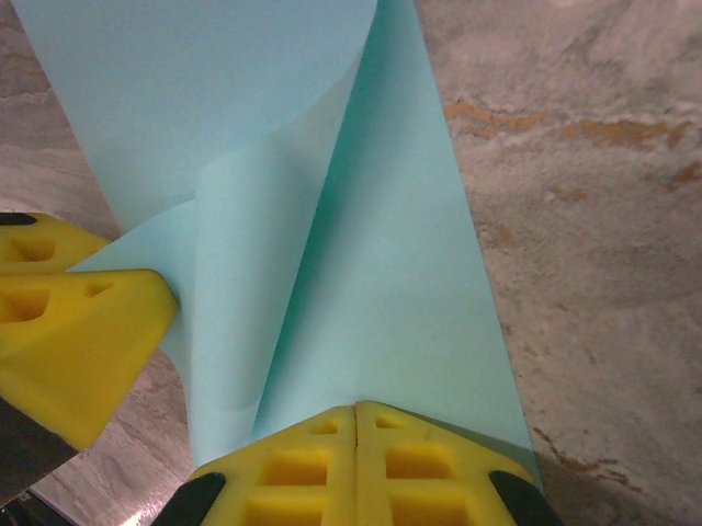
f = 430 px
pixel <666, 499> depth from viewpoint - 6 cm
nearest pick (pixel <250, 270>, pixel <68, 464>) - pixel <250, 270>
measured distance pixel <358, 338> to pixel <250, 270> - 3 cm
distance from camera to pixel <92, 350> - 9 cm
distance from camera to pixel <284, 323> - 9 cm
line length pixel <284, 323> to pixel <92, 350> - 4 cm
